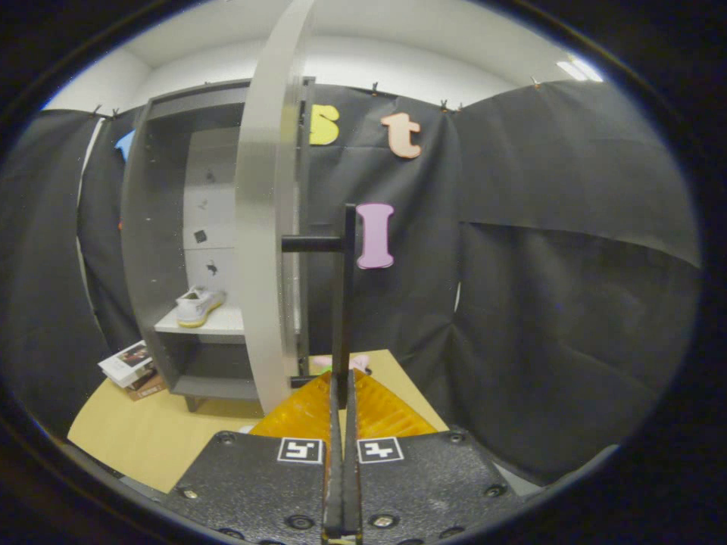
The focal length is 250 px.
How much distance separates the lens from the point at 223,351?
0.313m

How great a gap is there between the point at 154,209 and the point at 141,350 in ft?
0.824

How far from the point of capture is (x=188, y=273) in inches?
11.61

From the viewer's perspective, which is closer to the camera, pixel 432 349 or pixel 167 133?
pixel 167 133

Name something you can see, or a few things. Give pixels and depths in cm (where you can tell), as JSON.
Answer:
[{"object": "open cabinet door", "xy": [260, 228]}, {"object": "shoe cabinet", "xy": [148, 250], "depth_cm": 19.7}, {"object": "door handle", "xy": [340, 303]}, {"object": "shelf", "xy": [216, 323], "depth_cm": 23.3}]

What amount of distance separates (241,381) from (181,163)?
349 mm

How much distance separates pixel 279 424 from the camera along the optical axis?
3.00 inches

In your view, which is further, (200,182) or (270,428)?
(200,182)

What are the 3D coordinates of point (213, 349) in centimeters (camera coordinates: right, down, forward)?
(-22.6, 13.4, 31.2)

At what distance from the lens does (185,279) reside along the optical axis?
290mm

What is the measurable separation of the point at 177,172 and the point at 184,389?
330 mm

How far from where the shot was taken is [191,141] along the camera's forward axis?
242 mm

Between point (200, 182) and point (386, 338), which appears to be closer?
point (200, 182)

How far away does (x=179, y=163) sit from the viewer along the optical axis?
23.4 centimetres

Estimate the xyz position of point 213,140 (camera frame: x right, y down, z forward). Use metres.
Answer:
(-0.200, -0.217, 0.252)

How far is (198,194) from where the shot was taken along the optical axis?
10.79 inches

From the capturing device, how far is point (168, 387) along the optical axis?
0.655 feet

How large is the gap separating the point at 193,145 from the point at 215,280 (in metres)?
0.235
